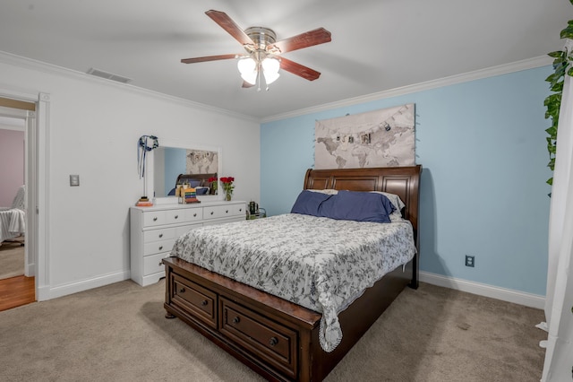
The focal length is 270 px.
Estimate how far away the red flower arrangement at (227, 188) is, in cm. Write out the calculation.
Edges: (227, 176), (228, 200)
Actual size ≈ 40.5 cm
Apparent size = √((228 - 227)² + (200 - 176)²) = 24 px
Depth = focal length × actual size / apparent size = 270 × 40.5 / 24 = 455.6 cm
